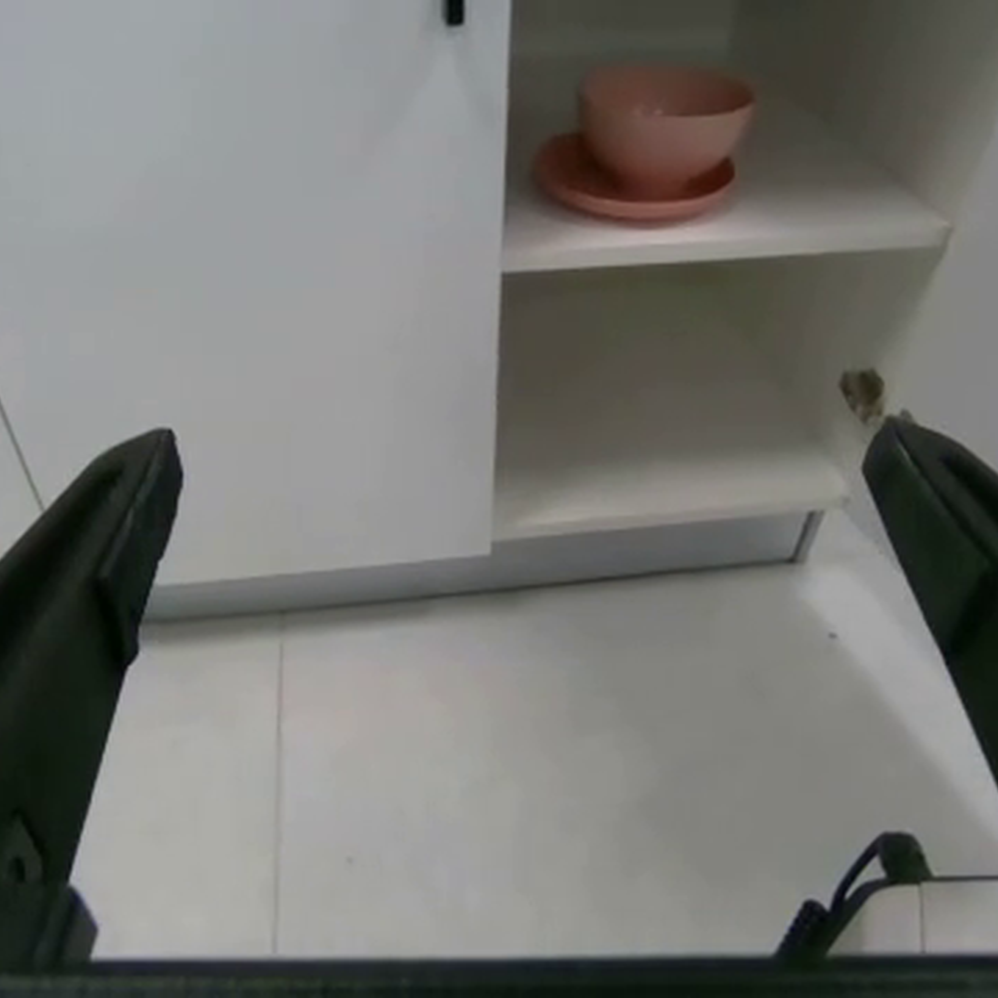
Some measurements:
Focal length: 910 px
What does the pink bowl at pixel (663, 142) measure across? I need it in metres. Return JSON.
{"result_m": 0.125}

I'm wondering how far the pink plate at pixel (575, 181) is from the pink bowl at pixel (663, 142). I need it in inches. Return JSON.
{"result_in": 3.0}

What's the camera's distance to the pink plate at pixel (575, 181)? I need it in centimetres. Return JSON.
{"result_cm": 73.8}

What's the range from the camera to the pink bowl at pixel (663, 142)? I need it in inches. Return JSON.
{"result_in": 27.5}

